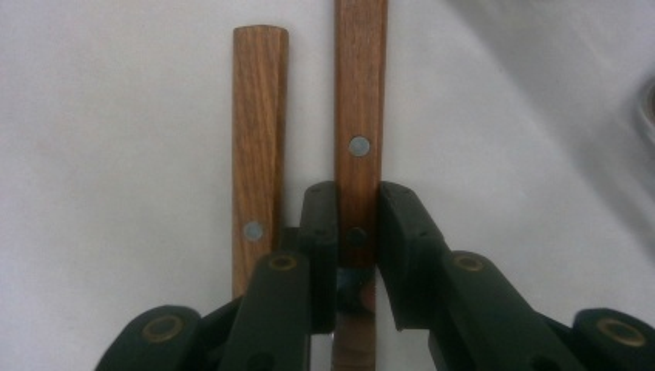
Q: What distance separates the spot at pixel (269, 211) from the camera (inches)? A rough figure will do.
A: 4 inches.
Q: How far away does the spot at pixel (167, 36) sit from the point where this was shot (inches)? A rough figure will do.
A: 4 inches.
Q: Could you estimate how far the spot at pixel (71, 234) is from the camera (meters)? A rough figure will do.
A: 0.11 meters.
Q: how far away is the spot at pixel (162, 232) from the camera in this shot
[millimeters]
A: 111 millimeters.
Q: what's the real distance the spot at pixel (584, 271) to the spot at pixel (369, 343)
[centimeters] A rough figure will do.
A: 8 centimeters.
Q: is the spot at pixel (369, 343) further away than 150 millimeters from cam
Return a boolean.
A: False
